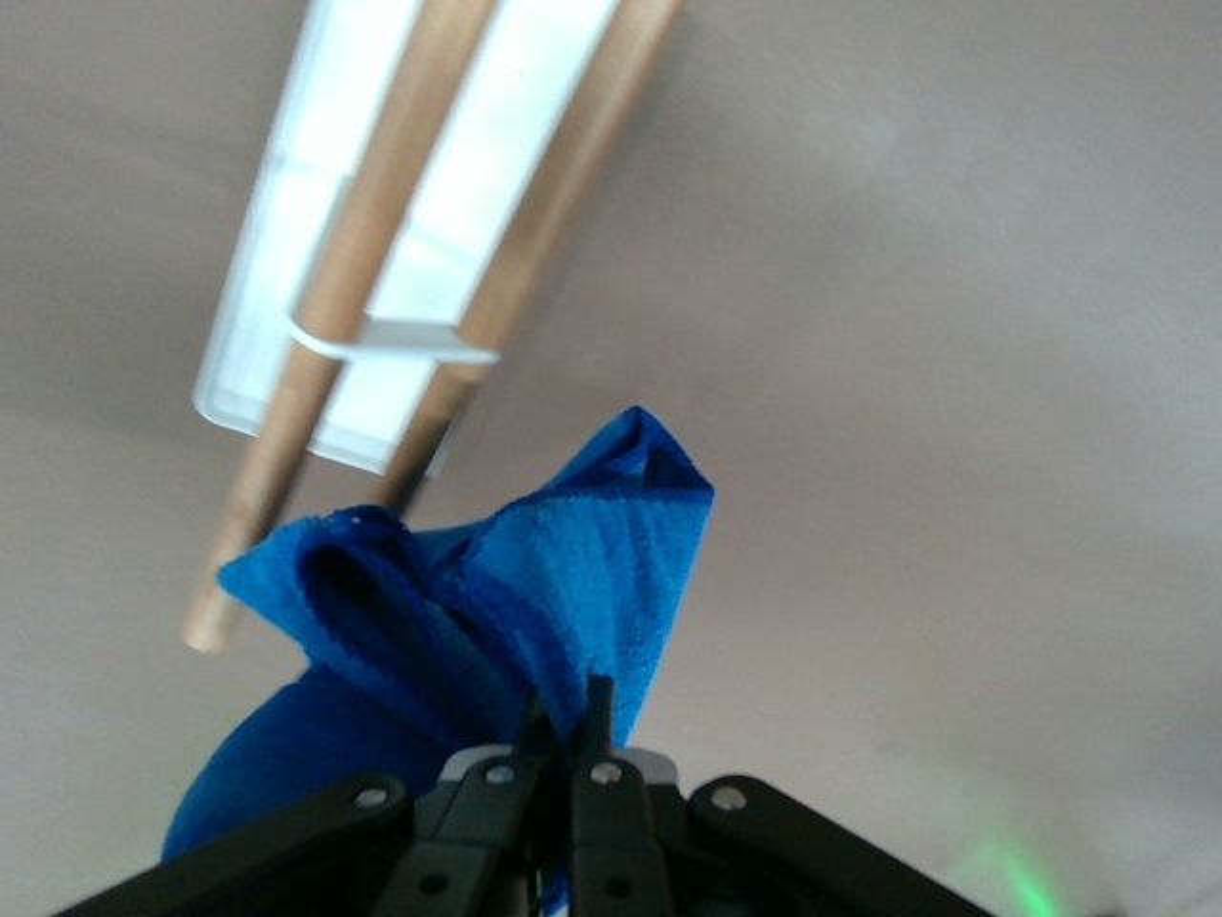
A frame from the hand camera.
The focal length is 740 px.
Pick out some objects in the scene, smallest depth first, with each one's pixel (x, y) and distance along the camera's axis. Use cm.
1. wooden rod: [445, 35]; 14.8 cm
2. wooden rod: [625, 58]; 18.0 cm
3. white ceiling light: [529, 62]; 27.1 cm

